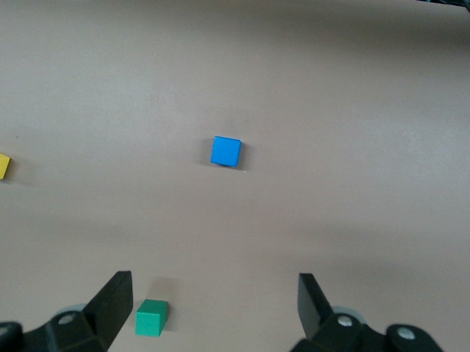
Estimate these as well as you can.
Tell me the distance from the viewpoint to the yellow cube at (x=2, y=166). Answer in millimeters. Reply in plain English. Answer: Roughly 578 millimetres.
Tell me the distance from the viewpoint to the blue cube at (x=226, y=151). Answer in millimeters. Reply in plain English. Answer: Roughly 538 millimetres.
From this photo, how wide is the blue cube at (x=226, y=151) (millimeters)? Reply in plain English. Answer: Best guess: 54 millimetres.
